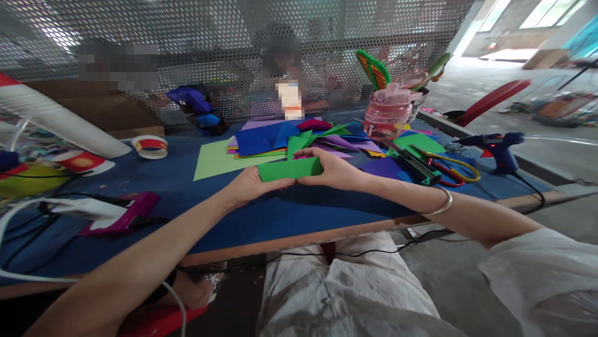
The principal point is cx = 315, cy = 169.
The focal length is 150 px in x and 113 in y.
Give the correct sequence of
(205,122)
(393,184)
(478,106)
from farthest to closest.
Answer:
(478,106) > (205,122) > (393,184)

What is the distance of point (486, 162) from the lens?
1.112 ft

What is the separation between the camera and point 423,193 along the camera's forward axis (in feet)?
0.668

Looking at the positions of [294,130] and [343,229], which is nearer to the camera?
[343,229]

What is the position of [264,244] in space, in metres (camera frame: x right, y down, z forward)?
(-0.079, 0.155, 0.228)

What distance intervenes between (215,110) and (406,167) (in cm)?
62.7

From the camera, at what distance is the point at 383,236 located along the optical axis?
1.589ft

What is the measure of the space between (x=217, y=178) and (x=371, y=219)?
1.187ft

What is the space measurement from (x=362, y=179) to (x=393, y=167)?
167 millimetres

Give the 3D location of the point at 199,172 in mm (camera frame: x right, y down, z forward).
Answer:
(-298, 13, 373)

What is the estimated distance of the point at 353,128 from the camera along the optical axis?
44.9 cm

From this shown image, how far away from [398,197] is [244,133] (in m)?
0.524

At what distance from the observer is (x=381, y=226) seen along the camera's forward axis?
24.1cm

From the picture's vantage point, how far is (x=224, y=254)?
0.225 metres

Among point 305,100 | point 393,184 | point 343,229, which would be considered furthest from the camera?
point 305,100

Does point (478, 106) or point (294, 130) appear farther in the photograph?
point (478, 106)

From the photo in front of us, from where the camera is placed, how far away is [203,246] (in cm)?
22.5

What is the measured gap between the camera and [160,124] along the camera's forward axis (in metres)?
0.514

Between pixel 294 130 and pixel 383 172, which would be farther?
pixel 294 130

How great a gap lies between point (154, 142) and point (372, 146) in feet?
1.996

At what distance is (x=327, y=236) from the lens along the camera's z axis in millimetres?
235

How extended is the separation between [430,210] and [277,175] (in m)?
0.243

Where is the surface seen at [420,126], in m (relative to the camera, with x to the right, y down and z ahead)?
(0.346, -0.182, 0.484)
